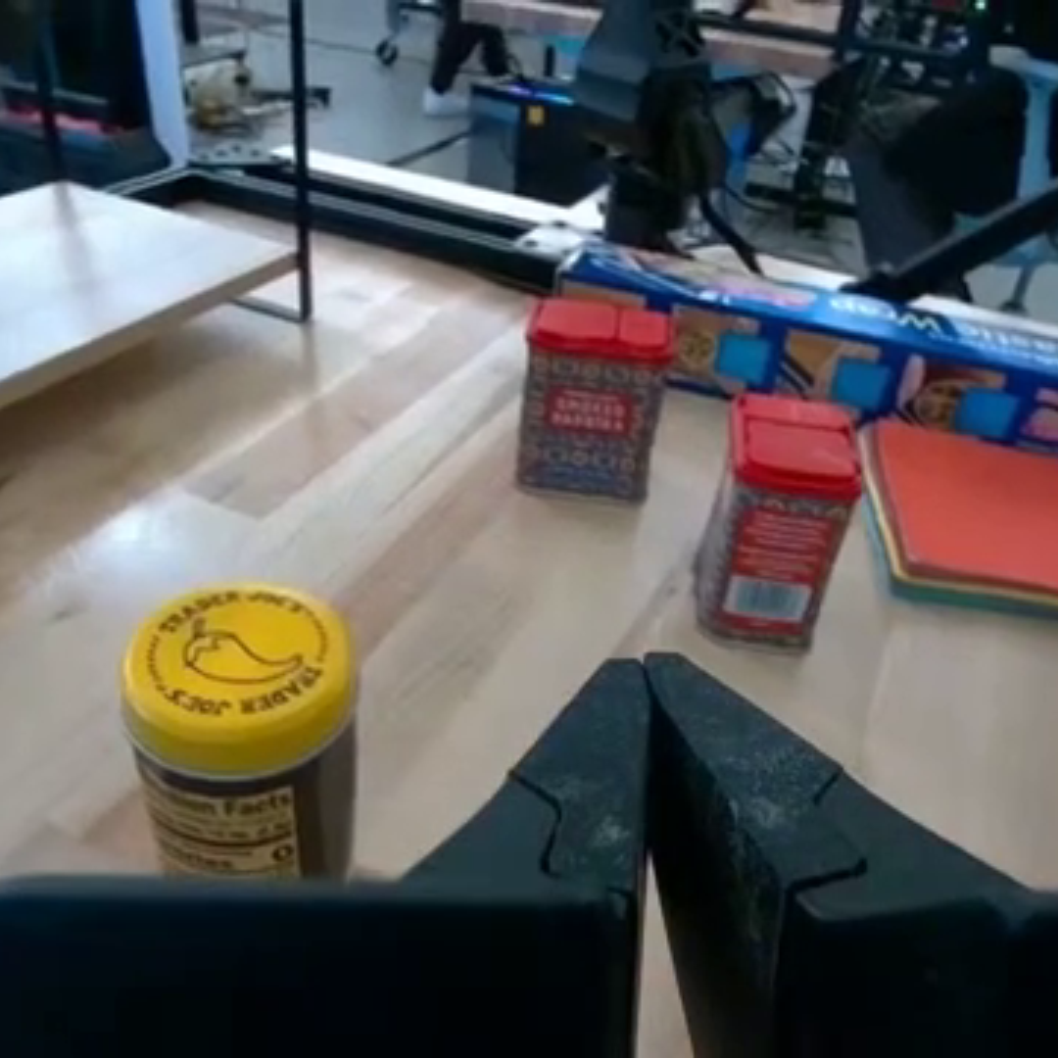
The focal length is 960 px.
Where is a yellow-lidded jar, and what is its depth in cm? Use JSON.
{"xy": [239, 656], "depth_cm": 20.3}
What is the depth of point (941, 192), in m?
2.22
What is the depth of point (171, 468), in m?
0.45
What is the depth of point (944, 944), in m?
0.04
